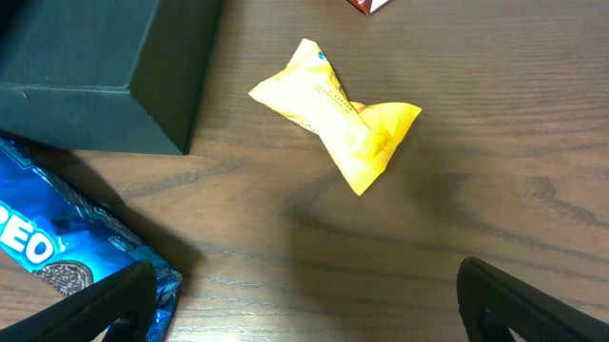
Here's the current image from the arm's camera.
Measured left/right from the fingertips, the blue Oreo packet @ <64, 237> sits 13 cm to the left.
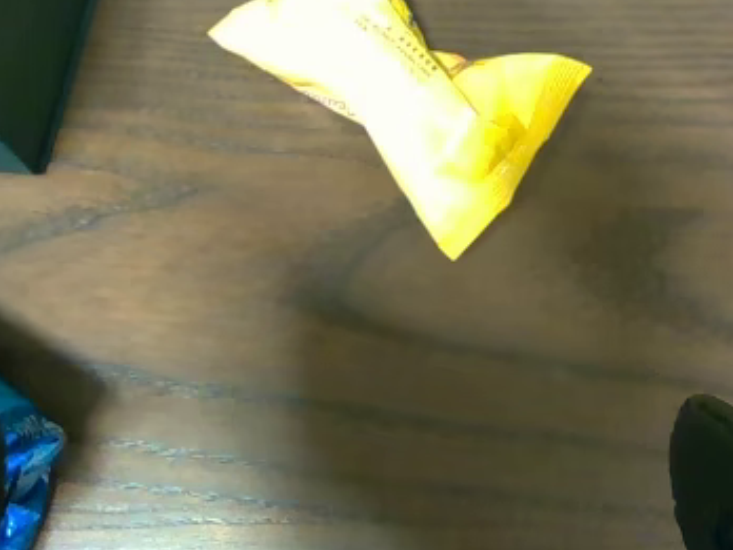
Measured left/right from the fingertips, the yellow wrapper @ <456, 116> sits 3 cm to the right.
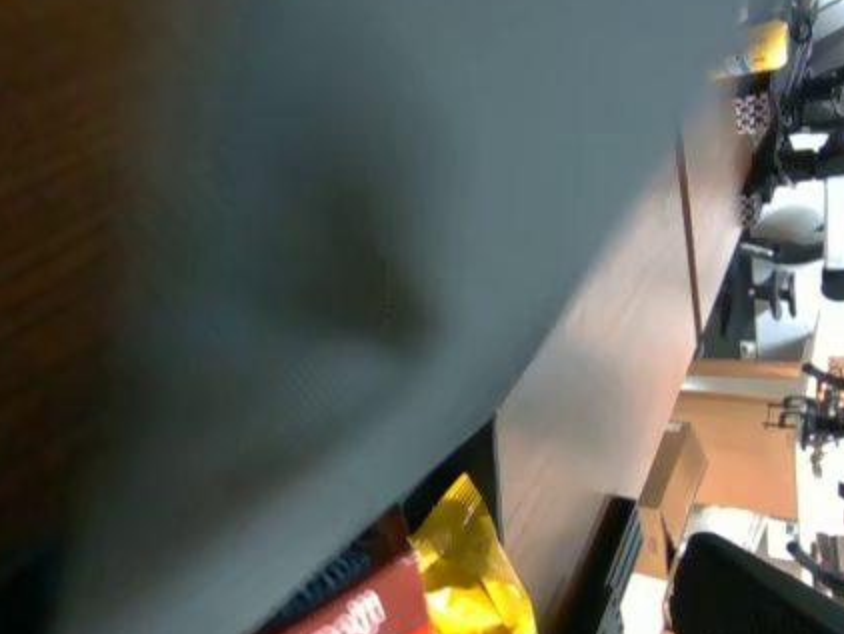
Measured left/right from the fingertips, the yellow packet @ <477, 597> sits 4 cm to the right.
